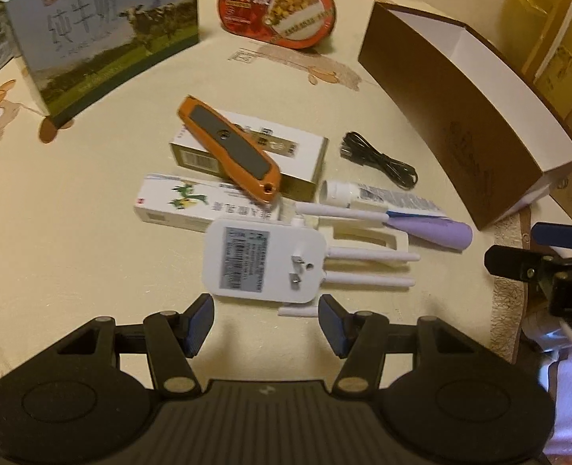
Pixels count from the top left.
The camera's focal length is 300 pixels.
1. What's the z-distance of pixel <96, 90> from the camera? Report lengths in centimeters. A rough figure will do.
The depth is 31 cm.
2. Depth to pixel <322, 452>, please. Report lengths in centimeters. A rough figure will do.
Depth: 4 cm.
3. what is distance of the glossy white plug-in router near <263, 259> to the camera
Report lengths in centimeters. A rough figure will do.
About 21 cm.
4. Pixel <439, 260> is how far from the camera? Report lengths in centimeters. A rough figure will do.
Looks like 28 cm.
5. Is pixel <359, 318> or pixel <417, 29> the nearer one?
pixel <359, 318>
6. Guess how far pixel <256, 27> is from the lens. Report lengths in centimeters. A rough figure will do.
Looks like 42 cm.
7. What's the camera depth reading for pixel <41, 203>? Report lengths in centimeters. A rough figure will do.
Its depth is about 25 cm.
